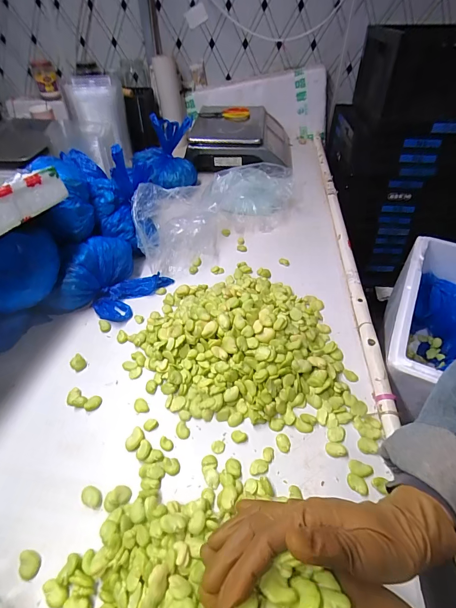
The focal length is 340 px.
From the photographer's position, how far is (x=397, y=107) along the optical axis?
3.403 feet

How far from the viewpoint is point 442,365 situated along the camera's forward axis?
74.4 cm

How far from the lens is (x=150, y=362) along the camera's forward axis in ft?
1.885

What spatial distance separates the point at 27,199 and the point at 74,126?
1.849ft

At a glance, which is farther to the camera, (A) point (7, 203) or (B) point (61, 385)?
(B) point (61, 385)

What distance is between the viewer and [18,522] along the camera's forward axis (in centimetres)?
42.5

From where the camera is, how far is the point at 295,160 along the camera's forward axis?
1.102 m

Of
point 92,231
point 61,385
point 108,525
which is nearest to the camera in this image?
point 108,525

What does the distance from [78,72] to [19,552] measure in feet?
4.065

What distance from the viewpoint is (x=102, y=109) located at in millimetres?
912

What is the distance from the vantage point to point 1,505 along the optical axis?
1.440 ft

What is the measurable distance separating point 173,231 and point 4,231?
34.1cm

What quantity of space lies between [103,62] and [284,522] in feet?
4.374

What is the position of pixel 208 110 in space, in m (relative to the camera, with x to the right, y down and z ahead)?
(-0.069, -0.687, 1.194)

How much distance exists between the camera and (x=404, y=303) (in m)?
0.701

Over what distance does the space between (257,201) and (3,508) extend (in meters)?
0.779

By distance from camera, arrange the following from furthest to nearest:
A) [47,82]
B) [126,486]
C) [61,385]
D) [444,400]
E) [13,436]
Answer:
1. [47,82]
2. [61,385]
3. [13,436]
4. [126,486]
5. [444,400]

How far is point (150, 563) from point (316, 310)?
48.4cm

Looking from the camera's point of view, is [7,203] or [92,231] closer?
[7,203]

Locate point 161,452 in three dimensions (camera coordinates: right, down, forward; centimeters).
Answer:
(-9.3, 21.0, 47.5)

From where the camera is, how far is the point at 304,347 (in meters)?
0.563

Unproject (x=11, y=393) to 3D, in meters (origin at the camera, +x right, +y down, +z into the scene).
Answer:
(-0.358, 0.148, 0.557)

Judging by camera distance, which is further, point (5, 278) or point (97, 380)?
point (97, 380)
